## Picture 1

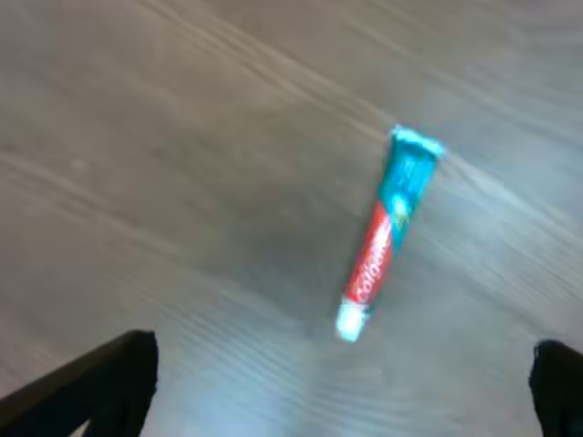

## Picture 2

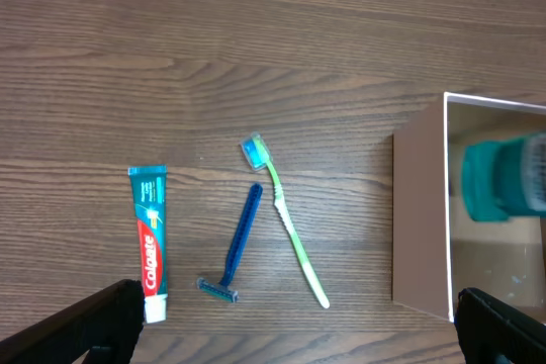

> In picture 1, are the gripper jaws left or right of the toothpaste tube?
left
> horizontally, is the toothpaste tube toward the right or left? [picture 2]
left
